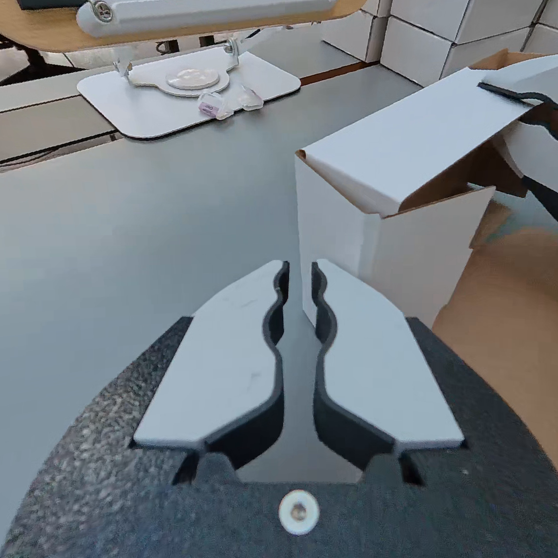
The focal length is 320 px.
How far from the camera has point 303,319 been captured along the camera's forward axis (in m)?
0.204

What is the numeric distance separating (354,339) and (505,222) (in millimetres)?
249

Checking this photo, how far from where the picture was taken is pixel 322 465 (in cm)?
15.2

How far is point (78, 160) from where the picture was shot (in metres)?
0.314

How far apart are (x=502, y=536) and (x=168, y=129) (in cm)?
37.6

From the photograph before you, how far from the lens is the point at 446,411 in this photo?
65mm

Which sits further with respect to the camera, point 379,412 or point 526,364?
point 526,364

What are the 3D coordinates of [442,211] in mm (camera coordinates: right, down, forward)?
(66, -26, 125)

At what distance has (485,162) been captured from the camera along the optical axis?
245 mm

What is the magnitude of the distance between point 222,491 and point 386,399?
3.8cm

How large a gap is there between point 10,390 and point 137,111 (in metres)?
0.298

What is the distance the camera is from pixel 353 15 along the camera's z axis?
44.5 centimetres

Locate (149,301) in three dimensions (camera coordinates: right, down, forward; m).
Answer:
(-0.081, 0.016, 0.215)

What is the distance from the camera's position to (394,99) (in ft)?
1.292

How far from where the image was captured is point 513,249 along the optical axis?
23.8 cm

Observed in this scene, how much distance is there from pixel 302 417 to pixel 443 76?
433mm

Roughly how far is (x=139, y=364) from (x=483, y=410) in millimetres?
79

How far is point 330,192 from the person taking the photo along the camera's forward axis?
124 millimetres

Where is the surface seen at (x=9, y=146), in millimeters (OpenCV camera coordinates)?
(-247, -121, 327)

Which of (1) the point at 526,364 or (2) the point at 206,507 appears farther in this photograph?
(1) the point at 526,364
